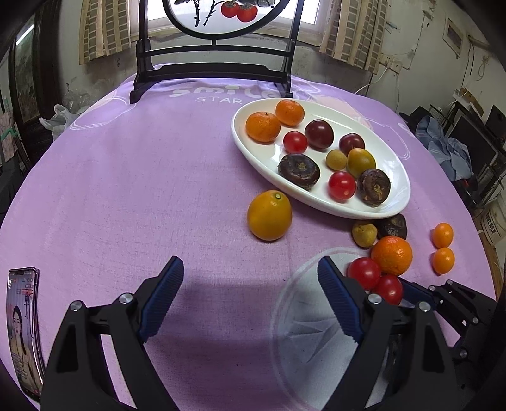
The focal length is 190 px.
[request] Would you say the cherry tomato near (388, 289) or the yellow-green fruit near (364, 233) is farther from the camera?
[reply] The yellow-green fruit
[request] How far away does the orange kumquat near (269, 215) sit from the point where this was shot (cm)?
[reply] About 14.2 cm
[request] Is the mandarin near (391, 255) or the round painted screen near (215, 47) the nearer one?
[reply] The mandarin
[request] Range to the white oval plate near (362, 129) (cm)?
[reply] About 28.5 cm
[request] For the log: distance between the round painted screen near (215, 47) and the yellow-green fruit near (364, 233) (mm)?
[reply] About 443 mm
